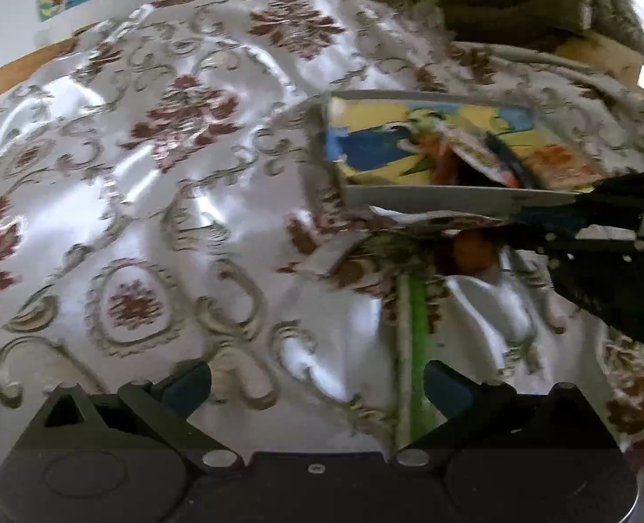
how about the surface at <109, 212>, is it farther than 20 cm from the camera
yes

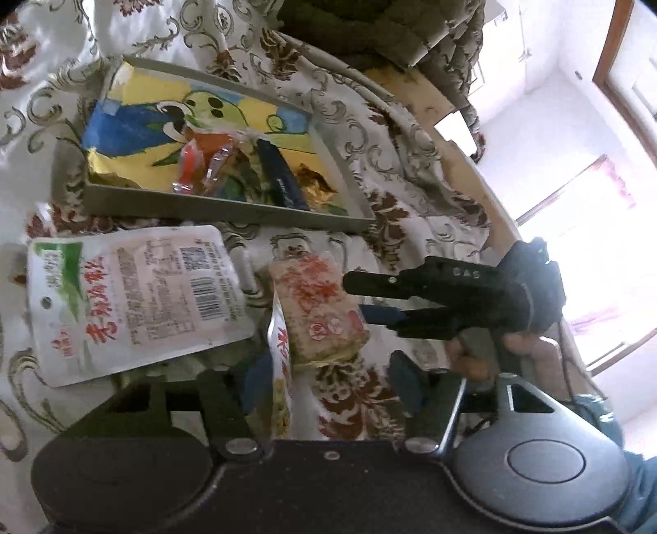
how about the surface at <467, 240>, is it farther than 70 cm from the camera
no

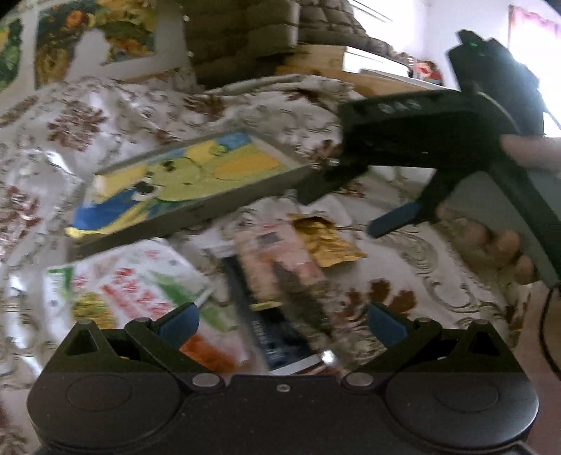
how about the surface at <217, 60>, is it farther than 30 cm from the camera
yes

